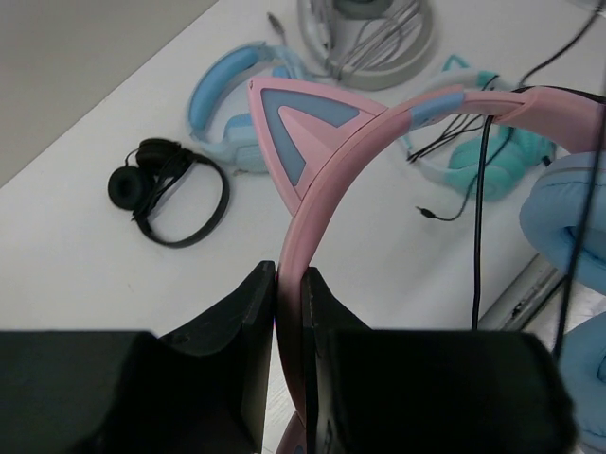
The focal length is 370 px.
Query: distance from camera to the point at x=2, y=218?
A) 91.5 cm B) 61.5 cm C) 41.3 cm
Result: B
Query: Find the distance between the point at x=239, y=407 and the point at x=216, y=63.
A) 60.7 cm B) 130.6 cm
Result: A
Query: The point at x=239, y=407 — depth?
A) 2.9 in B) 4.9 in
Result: A
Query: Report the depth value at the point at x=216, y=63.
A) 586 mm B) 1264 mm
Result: A
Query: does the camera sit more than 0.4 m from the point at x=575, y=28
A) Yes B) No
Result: A
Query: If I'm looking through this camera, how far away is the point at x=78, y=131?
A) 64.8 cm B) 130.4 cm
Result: A
